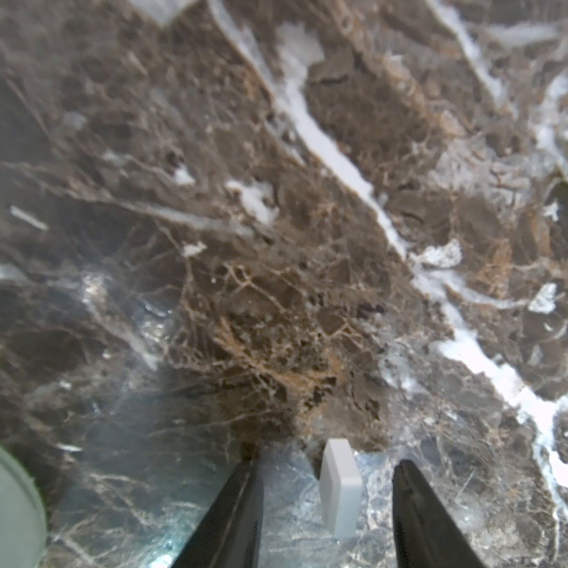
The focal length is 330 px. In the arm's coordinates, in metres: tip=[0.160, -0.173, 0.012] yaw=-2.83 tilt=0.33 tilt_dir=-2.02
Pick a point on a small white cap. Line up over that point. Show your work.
Small white cap: at (338, 487)
Where the gripper would land: (324, 478)
Offset right in the image ≈ 0.001 m
Offset up in the image ≈ 0.006 m (measured in the arm's xy plane; from this camera angle, the point appears below the landing spot)
Image right, in the arm's axes = (cos(yaw), sin(yaw)) = (cos(-2.83), sin(-2.83)) = (-0.952, -0.307)
Image up, in the arm's axes = (-sin(yaw), cos(yaw)) = (0.307, -0.952)
Move = offset right × image right + offset up × image up = 0.001 × (-0.952, -0.307) + 0.006 × (0.307, -0.952) = (0.001, -0.006) m
Target = tip + move = (0.160, -0.173) + (0.001, -0.006) = (0.161, -0.179) m
Length of the move = √(0.001² + (-0.006)²) = 0.006 m
Lined up to begin with (within 0.02 m)? 0.006 < 0.02, so yes
